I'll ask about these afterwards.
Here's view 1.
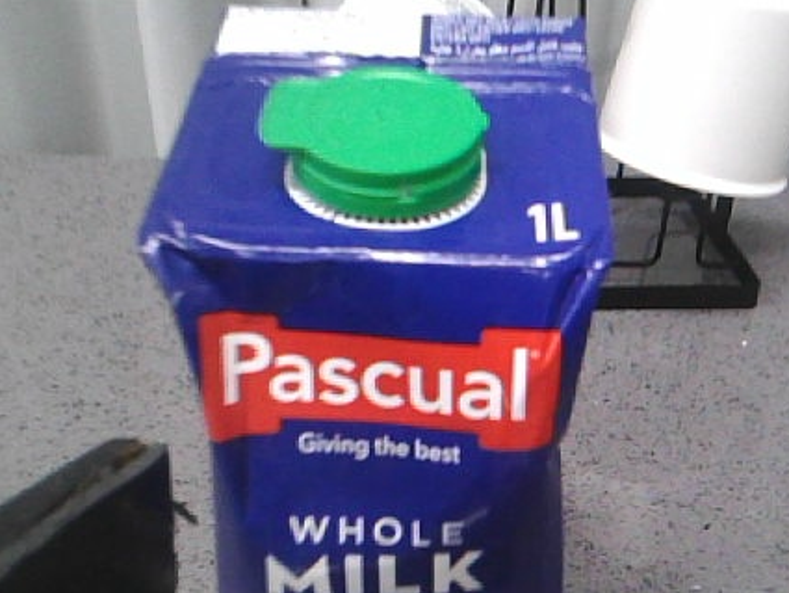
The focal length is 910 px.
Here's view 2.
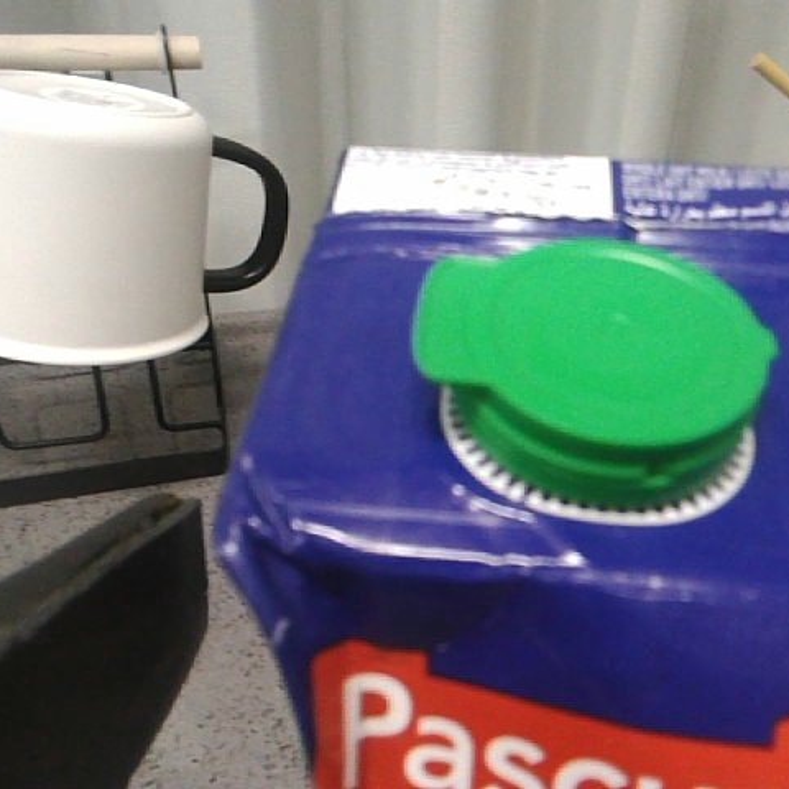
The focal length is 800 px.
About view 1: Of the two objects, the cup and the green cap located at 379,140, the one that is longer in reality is the cup.
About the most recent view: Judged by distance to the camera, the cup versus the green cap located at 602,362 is farther.
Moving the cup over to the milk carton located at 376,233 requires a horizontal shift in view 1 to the left.
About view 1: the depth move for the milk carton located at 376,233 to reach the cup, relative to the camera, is farther
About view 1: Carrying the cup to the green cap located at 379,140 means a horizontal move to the left in the frame.
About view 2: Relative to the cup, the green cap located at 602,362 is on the right in the image.
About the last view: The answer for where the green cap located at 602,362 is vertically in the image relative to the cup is down.
